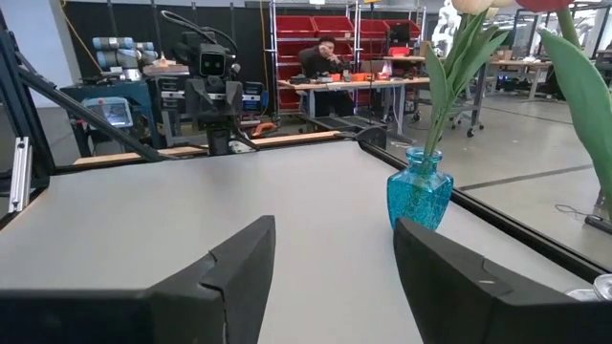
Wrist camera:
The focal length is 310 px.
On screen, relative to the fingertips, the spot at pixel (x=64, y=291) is lower.
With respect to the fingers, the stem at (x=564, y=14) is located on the right.
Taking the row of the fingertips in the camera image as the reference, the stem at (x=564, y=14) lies above it.
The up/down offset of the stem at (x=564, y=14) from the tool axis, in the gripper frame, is 7.3 centimetres up.
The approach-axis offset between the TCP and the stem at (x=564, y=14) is 4.7 centimetres.
